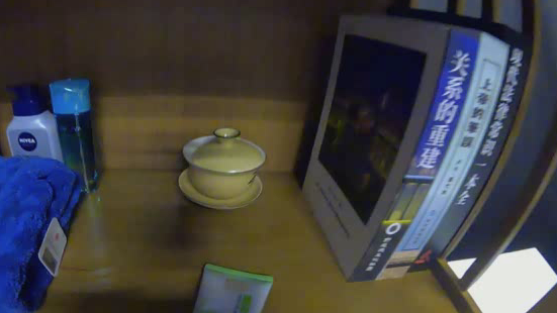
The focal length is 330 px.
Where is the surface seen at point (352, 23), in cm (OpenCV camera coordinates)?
(8.1, -15.4, 30.6)

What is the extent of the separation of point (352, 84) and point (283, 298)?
0.233 m

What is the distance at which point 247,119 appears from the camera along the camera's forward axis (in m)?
0.400

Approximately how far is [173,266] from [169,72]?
236mm

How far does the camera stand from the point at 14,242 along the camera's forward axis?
174mm

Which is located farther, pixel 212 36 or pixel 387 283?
pixel 212 36

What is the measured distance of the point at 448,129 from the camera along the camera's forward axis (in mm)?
221

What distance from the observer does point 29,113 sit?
0.267 m

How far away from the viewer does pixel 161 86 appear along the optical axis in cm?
34.9

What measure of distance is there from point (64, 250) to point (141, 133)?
0.183 m

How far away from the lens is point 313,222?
0.358 m

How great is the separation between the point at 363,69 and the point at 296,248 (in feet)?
0.676

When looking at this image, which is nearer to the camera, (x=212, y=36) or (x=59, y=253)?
(x=59, y=253)

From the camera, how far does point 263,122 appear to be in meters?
0.409

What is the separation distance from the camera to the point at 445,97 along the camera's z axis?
20.8 centimetres

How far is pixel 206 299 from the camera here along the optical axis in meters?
0.214

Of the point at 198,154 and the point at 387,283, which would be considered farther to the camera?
the point at 198,154

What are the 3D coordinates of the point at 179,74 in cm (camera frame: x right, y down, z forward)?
(-10.5, -10.8, 34.9)

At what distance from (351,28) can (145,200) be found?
30.5 centimetres

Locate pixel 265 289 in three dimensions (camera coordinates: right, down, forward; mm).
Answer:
(-7, 115, 235)

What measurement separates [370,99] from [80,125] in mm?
276
